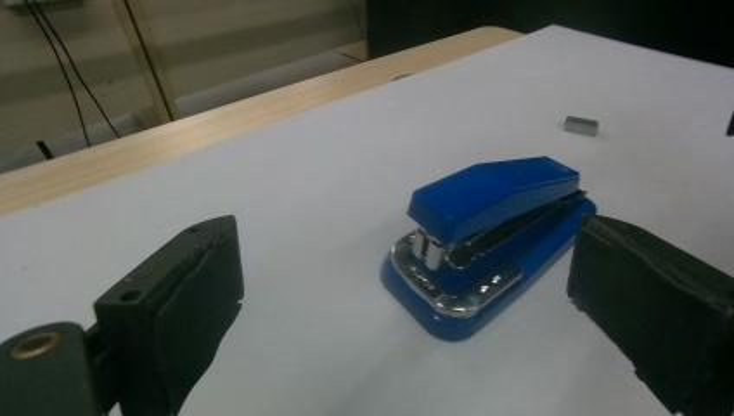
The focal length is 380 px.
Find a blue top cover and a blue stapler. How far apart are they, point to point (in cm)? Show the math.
Blue top cover: at (492, 191), depth ≈ 16.1 cm
Blue stapler: at (497, 214), depth ≈ 16.4 cm
Offset in the image plane ≈ 1.0 cm
Depth offset = 16.4 - 16.1 = 0.3 cm
Total distance = sqrt(offset in the image plane^2 + depth offset^2) = sqrt(1.0^2 + 0.3^2) = 1.0 cm
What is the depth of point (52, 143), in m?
1.088
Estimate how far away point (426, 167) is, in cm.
27.0
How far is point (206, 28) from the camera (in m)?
1.256
